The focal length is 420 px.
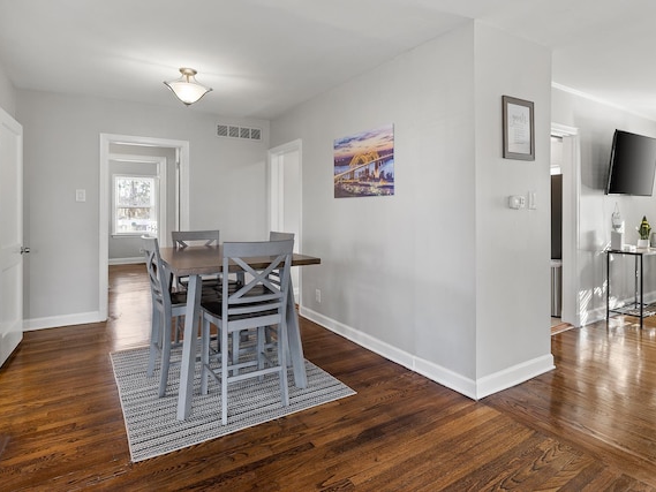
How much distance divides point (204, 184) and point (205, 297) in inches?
98.0

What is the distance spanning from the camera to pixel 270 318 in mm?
2503

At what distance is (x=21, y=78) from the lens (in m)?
3.84

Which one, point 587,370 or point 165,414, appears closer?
point 165,414

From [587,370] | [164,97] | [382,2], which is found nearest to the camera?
[382,2]

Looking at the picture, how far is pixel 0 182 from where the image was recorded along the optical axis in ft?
10.2

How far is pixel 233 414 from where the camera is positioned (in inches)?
95.2

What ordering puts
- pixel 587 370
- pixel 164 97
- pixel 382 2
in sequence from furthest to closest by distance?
pixel 164 97, pixel 587 370, pixel 382 2

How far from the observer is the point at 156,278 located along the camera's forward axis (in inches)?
107

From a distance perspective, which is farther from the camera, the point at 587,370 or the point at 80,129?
the point at 80,129

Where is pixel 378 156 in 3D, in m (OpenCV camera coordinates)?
(0.42, -0.74, 3.39)

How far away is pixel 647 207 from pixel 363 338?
4147mm

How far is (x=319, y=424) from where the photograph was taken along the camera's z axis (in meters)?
2.31

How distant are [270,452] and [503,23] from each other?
282 cm

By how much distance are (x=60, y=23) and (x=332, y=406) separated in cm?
299

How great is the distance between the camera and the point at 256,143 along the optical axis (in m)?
5.32

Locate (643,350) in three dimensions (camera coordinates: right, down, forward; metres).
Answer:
(2.68, 0.89, 3.42)

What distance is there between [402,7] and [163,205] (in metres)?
8.02

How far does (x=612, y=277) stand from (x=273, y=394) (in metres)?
4.09

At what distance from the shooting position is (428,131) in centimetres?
289

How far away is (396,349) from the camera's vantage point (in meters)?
3.26

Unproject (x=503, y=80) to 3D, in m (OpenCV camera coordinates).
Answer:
(1.15, -1.08, 2.68)

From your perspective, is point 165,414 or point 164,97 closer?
point 165,414
